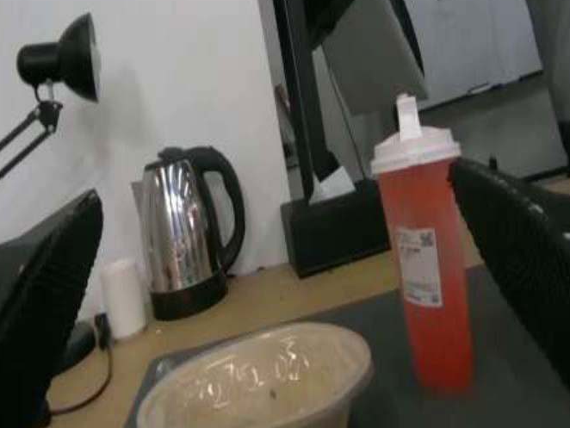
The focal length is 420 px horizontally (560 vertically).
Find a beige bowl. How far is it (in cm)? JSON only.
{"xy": [256, 387], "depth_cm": 43.5}
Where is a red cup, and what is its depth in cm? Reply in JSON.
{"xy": [429, 266], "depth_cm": 40.5}
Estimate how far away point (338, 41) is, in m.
2.052
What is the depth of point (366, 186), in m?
0.852
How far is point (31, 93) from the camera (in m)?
0.943
